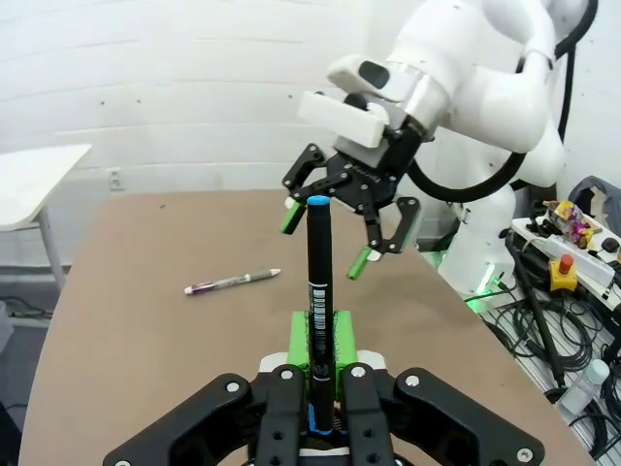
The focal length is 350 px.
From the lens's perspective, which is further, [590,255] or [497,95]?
[590,255]

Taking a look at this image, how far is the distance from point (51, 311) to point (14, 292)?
331 millimetres

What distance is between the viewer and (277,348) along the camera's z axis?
38.9 centimetres

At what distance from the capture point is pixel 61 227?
55.32 inches

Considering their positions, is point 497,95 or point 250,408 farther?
point 497,95

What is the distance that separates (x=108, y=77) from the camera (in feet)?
3.83

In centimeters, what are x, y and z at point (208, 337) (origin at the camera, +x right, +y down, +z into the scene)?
(-11.9, 11.7, 38.8)

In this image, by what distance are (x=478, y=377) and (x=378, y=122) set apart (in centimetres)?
32.4

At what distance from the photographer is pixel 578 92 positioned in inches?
69.88

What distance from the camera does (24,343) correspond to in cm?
117.3

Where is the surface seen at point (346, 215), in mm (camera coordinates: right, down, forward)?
(73, -44, 689)

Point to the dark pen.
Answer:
[319, 276]

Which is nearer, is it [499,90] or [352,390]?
[352,390]

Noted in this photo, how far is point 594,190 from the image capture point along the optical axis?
168.6 cm

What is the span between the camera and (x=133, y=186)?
1418mm

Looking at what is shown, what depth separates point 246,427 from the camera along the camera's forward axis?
0.320 feet

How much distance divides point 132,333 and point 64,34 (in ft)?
4.58

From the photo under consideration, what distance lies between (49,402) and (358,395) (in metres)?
0.35
